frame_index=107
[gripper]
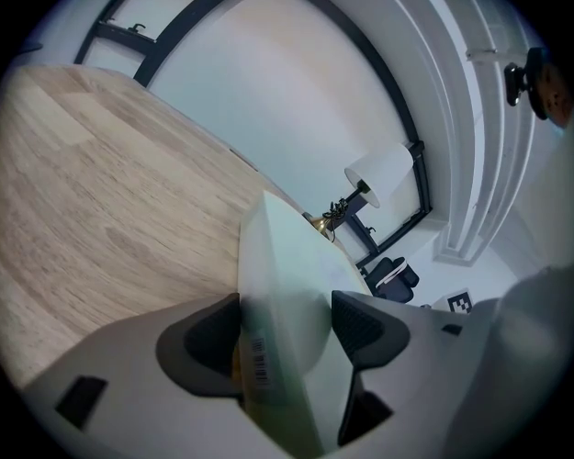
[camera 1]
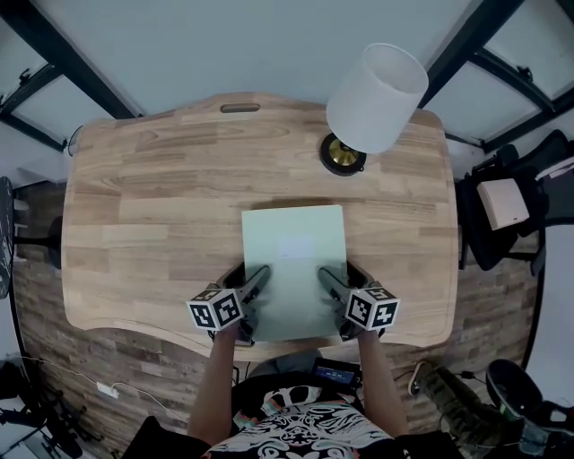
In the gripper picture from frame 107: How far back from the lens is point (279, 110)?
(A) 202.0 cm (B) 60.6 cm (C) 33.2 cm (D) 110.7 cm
B
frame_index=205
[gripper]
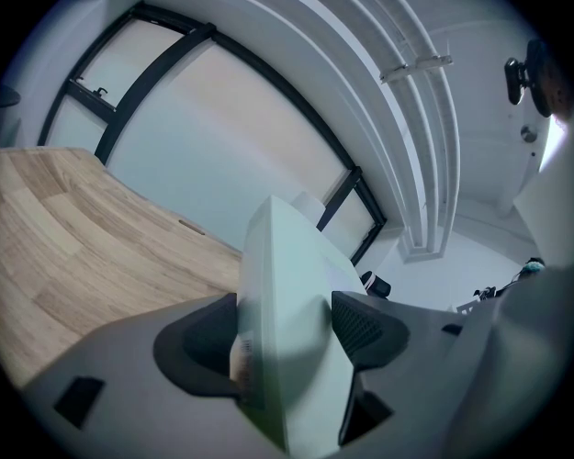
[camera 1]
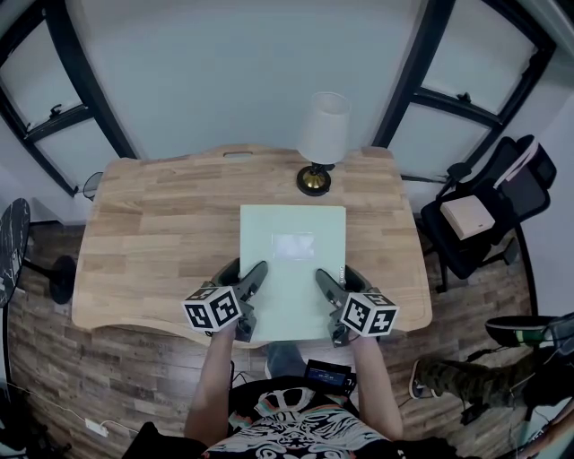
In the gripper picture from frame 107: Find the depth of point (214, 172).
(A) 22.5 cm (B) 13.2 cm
A
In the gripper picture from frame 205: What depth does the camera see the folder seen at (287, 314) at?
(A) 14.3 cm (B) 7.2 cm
B
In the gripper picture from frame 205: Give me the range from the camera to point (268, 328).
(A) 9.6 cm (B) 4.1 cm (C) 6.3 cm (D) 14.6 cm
C
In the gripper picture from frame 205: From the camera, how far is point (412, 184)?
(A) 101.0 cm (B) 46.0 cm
A
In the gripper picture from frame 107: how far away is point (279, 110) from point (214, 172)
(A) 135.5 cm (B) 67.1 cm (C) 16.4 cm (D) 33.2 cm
B
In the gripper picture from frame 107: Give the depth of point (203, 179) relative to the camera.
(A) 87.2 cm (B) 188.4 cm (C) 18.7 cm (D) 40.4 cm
C
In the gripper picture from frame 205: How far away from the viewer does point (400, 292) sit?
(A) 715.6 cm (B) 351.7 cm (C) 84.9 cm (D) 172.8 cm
D
